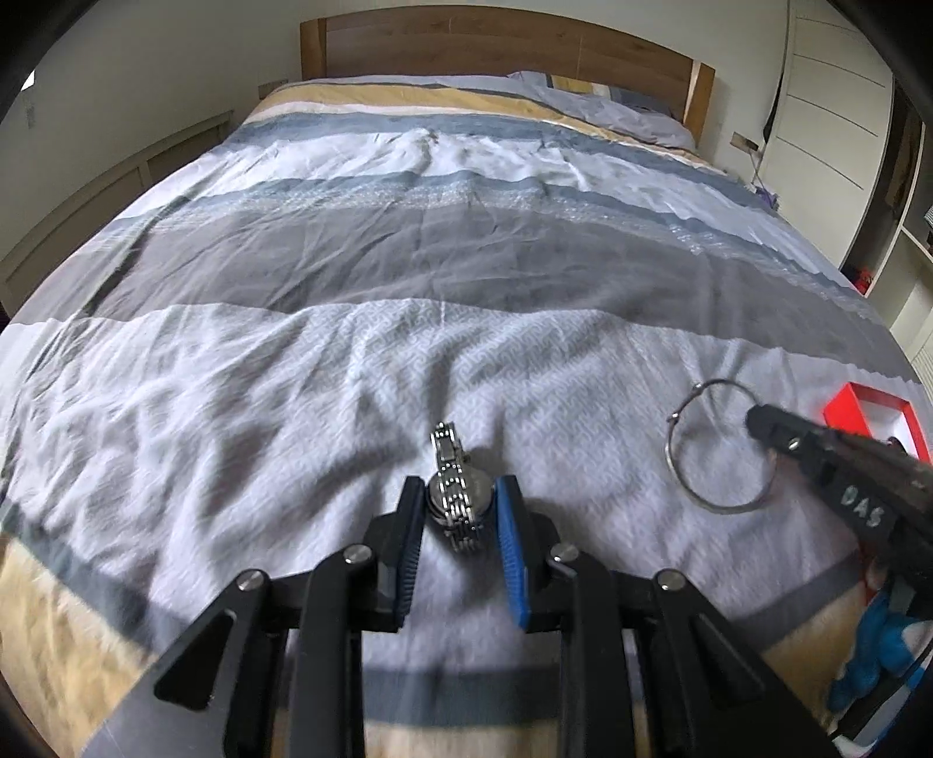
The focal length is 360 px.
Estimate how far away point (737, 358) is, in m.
0.201
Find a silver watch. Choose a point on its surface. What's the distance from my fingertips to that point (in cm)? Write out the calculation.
Where the fingertips would meet: pixel (461, 486), depth ≈ 13.1 cm
Silver watch: pixel (458, 490), depth ≈ 11.0 cm
Forward = object depth - fingertip depth = 11.0 - 13.1 = -2.1 cm
Right of the fingertips ≈ -0.1 cm
Down from the fingertips ≈ -0.4 cm
Distance = √(forward² + right² + down²) = √((-2.1)² + (-0.1)² + (-0.4)²) = 2.1 cm
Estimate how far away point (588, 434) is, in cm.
15.5
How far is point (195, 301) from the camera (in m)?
0.197
